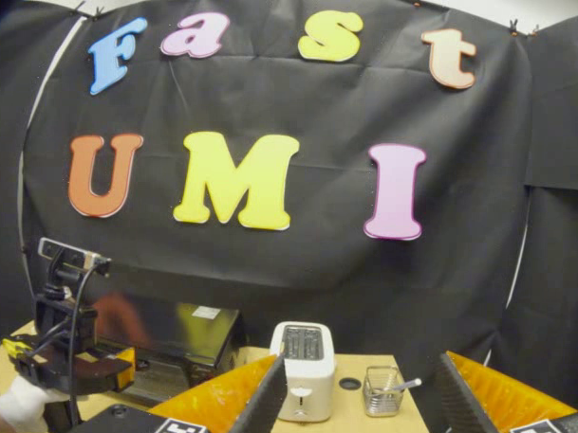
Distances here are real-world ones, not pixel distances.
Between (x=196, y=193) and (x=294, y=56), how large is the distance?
55.9 centimetres

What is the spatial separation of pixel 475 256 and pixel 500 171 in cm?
32.5

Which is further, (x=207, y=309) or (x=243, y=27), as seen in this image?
(x=243, y=27)

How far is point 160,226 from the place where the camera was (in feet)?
2.89

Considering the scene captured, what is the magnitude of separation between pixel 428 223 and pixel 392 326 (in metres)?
0.37

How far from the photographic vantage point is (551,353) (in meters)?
0.53

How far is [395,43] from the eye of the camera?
2.681 feet

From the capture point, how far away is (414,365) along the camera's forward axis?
825mm

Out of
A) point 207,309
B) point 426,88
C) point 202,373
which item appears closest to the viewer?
point 202,373

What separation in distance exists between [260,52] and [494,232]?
986mm

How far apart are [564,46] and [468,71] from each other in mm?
414

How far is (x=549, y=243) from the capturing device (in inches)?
25.38

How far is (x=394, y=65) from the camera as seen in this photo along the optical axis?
2.683 feet

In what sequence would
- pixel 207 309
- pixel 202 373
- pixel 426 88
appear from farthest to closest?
pixel 426 88 → pixel 207 309 → pixel 202 373

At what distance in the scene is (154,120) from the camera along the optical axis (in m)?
0.88

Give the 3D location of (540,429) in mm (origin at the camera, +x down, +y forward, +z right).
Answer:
(69, 43, 67)

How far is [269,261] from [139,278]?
0.41 metres

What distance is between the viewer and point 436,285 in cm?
81.2

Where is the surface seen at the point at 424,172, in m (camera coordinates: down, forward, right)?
(-0.148, 0.803, 0.379)

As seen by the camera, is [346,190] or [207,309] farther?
[346,190]

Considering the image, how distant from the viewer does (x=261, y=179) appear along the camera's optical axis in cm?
86.3

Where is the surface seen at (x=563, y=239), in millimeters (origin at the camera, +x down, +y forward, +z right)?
(53, 589, 741)

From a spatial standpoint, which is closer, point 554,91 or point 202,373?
point 202,373
